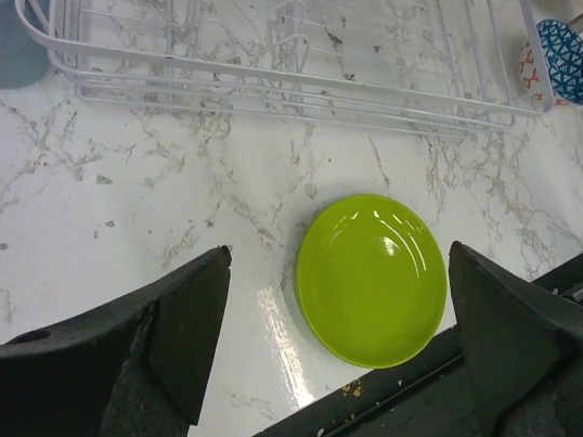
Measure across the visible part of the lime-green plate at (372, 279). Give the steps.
Real span ≈ 14.9 cm
Edges: (372, 194), (372, 368)
Apparent span = 368 - 194 = 174 px
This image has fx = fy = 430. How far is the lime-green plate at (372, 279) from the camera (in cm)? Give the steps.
Distance = focal length · real span / apparent span = 430 · 14.9 / 174 = 36.8 cm
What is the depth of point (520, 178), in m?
0.51
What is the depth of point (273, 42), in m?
0.41
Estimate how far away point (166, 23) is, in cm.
36.3
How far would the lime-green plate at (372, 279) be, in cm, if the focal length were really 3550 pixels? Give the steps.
Distance = focal length · real span / apparent span = 3550 · 14.9 / 174 = 304.0 cm
